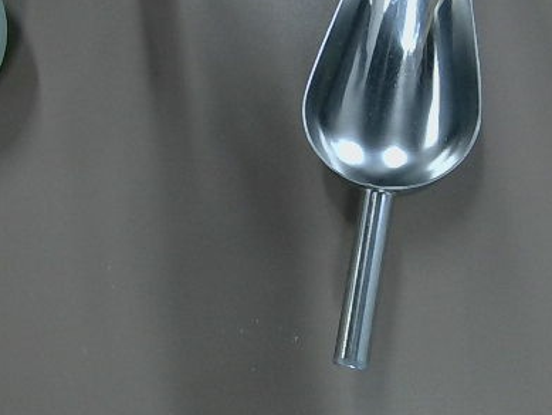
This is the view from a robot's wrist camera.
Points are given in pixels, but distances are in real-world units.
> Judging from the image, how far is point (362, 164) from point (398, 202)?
about 3.9 cm
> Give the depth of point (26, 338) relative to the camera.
about 42.7 cm
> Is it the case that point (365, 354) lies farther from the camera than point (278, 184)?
no
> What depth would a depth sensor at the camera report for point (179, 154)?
about 42.2 cm
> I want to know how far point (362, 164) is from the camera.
about 37.6 cm
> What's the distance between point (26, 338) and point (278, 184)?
about 19.2 cm
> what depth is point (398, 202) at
about 39.8 cm
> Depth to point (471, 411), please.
about 38.2 cm
